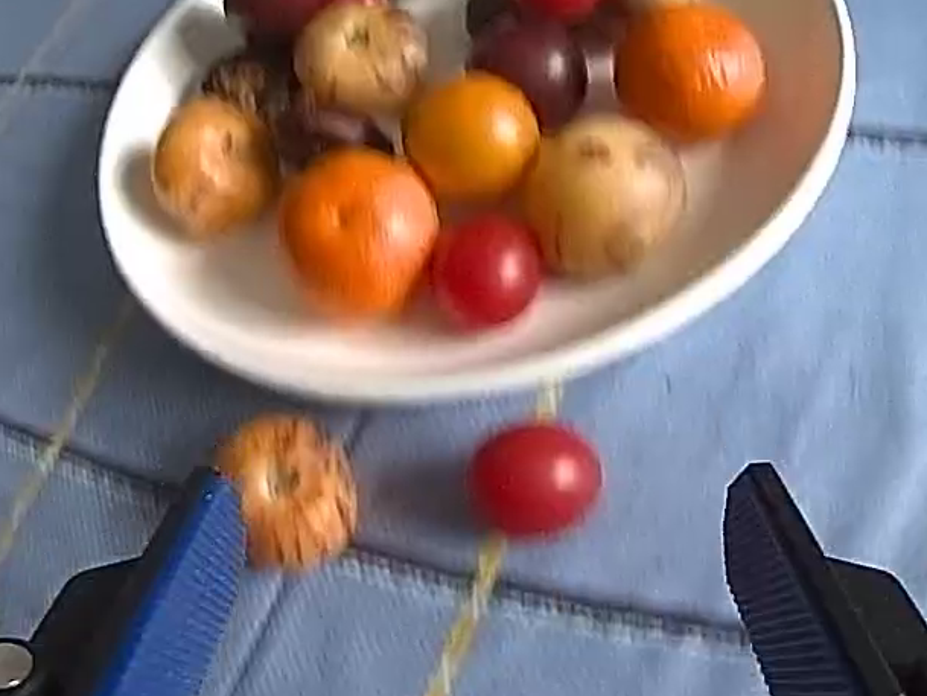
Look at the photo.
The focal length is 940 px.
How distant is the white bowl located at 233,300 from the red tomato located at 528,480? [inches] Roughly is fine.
5 inches

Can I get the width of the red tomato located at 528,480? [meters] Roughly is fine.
0.03 meters

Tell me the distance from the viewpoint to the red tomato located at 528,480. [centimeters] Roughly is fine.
22 centimeters

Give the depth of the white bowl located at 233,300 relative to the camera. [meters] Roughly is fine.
0.29 meters

